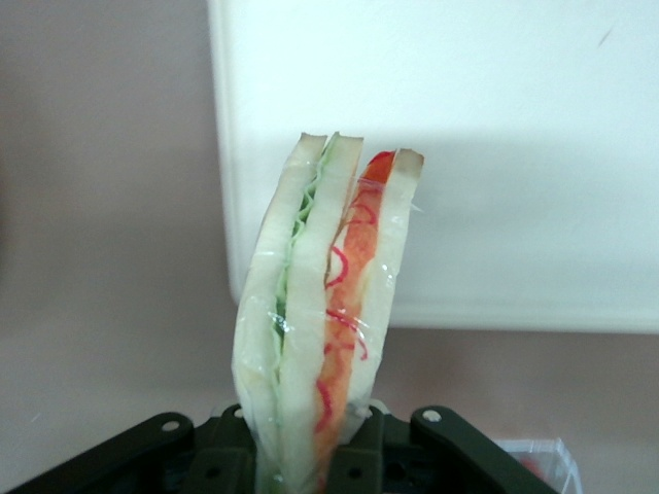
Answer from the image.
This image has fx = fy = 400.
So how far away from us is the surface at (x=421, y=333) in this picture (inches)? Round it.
approximately 13 inches
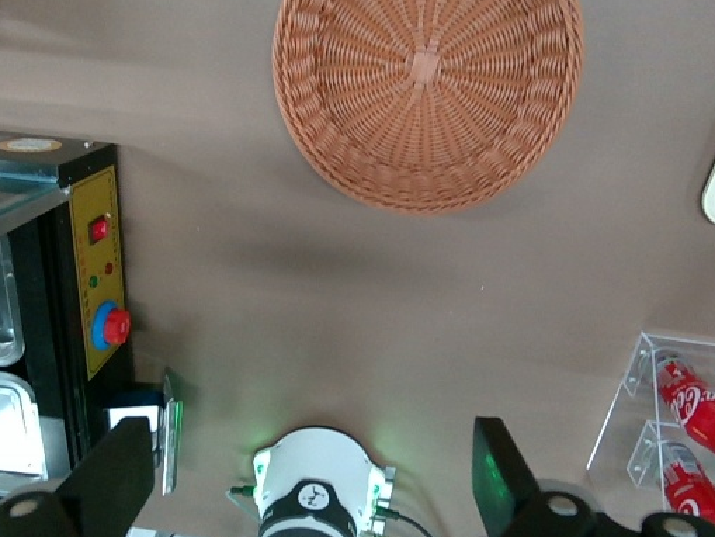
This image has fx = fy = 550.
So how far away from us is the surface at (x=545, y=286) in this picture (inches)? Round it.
approximately 26 inches
